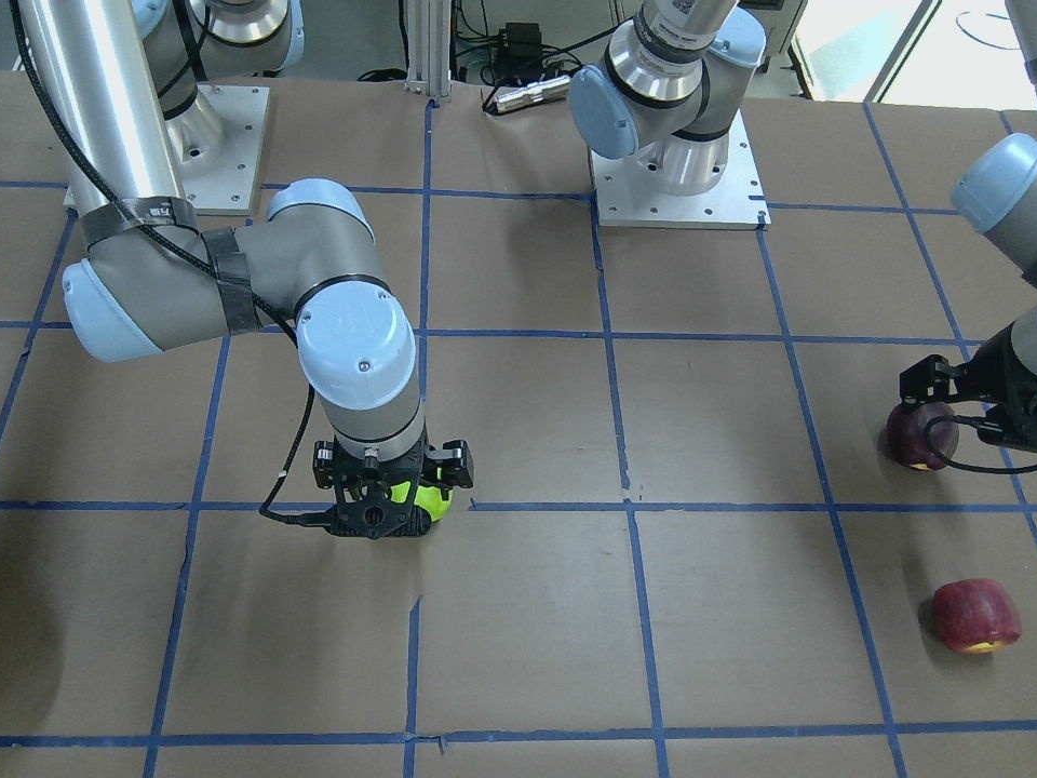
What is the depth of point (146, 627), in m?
0.77
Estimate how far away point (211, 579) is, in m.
0.80
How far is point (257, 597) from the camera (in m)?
0.80
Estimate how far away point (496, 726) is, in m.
0.74
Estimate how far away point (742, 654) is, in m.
0.79
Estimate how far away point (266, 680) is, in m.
0.76
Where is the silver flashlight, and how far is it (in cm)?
(532, 93), 117.2 cm
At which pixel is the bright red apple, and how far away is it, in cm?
(975, 616), 75.5 cm
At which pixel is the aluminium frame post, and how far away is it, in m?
(429, 23), 1.086 m
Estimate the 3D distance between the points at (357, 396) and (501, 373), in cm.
45.4
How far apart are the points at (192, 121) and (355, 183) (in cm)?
23.2
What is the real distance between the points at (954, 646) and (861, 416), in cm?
28.5
